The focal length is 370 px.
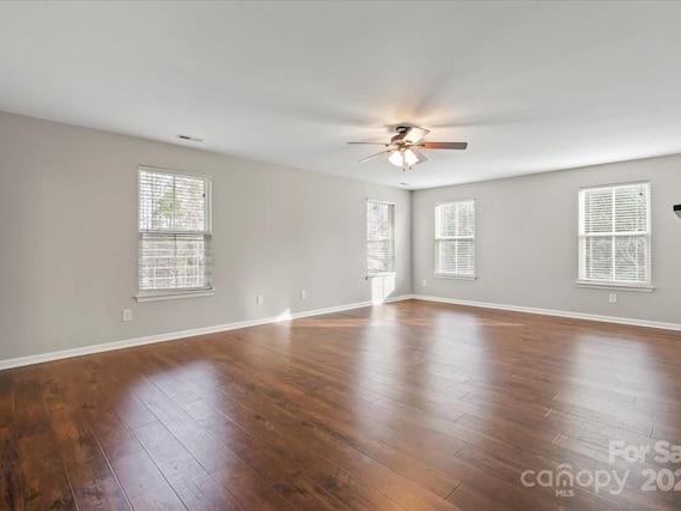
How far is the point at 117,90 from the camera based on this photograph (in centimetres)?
311

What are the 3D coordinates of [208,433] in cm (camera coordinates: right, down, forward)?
(-82, 111, 231)

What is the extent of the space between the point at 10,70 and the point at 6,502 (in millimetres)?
2883

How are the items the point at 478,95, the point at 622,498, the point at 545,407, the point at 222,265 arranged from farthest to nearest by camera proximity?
the point at 222,265 → the point at 478,95 → the point at 545,407 → the point at 622,498

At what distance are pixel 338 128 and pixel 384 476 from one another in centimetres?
330

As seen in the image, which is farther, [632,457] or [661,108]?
[661,108]

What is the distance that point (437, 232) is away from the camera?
25.4 feet

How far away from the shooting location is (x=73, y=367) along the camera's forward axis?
11.9ft

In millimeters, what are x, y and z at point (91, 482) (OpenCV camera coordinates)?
(-1235, 1129, 1850)

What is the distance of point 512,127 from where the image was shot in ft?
12.7

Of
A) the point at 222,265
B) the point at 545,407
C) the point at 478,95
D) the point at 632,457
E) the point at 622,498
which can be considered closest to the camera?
the point at 622,498

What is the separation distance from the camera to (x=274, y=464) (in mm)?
1967

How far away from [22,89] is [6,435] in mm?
2683

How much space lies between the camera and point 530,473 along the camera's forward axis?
1839 mm

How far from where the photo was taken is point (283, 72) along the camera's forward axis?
2.76 m

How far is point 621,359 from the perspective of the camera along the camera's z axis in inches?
143

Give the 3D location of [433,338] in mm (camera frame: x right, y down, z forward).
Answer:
(1189, 1048, 4624)

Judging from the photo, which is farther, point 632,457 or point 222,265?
point 222,265

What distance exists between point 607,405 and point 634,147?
11.9ft

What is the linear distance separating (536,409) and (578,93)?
258 centimetres

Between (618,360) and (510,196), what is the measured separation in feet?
12.0

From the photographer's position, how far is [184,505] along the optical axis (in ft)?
5.47

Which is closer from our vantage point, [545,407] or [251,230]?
[545,407]
